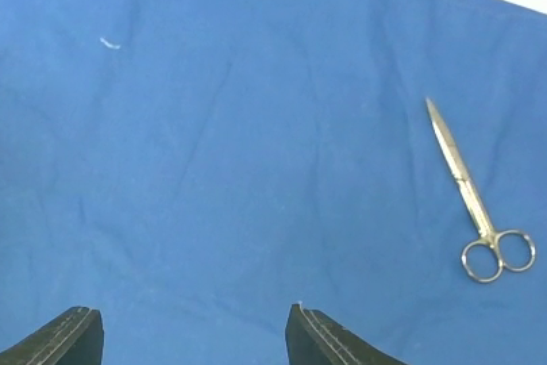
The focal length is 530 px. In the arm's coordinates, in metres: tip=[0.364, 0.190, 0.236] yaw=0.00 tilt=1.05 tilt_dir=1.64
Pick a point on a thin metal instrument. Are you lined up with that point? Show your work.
Thin metal instrument: pixel (489, 239)
Going straight down, the gripper lands at: (226, 330)
Offset right in the picture ~ 0.181 m
Offset up in the picture ~ 0.060 m
Picture right, in the arm's axes = (cos(yaw), sin(yaw)) = (cos(0.00), sin(0.00)) = (1.000, 0.000)
Picture up, in the arm's axes = (-sin(yaw), cos(yaw)) = (0.000, 1.000)
Move = offset right * picture right + offset up * picture up = 0.181 * (1.000, 0.000) + 0.060 * (0.000, 1.000) = (0.181, 0.060) m
Goal = tip + move = (0.364, 0.190) + (0.181, 0.060) = (0.545, 0.250) m
Distance to move = sqrt(0.181**2 + 0.060**2) = 0.191 m
Lined up (within 0.02 m)? 0.191 >= 0.02, so no
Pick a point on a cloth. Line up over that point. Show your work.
Cloth: pixel (160, 125)
Going straight down, the gripper lands at: (226, 330)
Offset right in the picture ~ -0.048 m
Offset up in the picture ~ 0.153 m
Picture right, in the arm's axes = (cos(yaw), sin(yaw)) = (cos(0.00), sin(0.00)) = (1.000, 0.000)
Picture up, in the arm's axes = (-sin(yaw), cos(yaw)) = (0.000, 1.000)
Move = offset right * picture right + offset up * picture up = -0.048 * (1.000, 0.000) + 0.153 * (0.000, 1.000) = (-0.048, 0.153) m
Goal = tip + move = (0.364, 0.190) + (-0.048, 0.153) = (0.316, 0.343) m
Distance to move = sqrt((-0.048)**2 + 0.153**2) = 0.160 m
Lined up to begin with (within 0.02 m)? 0.160 >= 0.02, so no
